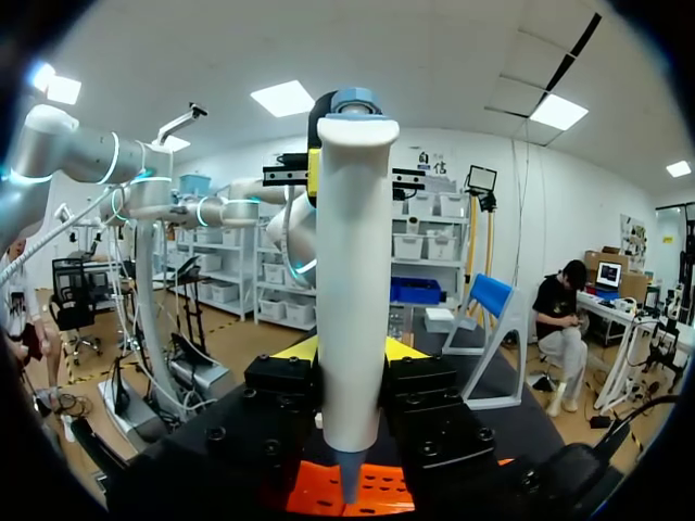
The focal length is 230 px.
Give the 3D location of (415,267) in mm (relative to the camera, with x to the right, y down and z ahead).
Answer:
(759, 168, 2682)

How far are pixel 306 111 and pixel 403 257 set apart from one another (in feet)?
6.620

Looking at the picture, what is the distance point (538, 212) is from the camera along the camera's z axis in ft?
7.267

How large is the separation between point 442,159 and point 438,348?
251.2 cm

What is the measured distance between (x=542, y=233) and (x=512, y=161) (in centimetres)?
102.6

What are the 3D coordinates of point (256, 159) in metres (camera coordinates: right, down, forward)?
(-1.499, -1.488, 3.174)

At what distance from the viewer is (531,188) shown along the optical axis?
2.224 meters

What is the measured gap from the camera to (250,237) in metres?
2.938

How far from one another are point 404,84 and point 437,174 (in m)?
1.178

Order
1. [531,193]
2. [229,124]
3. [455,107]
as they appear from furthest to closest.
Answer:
[229,124], [531,193], [455,107]

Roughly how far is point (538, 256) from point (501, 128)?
1.699 meters

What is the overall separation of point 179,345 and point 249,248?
6.822 ft

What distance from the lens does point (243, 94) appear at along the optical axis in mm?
1883

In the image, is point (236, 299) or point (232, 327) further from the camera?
point (236, 299)

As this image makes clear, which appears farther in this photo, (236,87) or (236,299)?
(236,299)

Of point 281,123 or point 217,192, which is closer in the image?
point 281,123

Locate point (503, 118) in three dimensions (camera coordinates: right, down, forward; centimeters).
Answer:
(176.8, -157.6, 190.0)

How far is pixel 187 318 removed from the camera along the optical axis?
1.588 metres

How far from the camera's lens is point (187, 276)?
146.7 centimetres

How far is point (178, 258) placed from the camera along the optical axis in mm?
3060

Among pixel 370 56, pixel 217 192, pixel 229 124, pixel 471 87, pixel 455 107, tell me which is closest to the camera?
pixel 370 56

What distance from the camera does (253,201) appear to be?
2.581 feet

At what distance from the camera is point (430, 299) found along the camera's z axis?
205.2cm
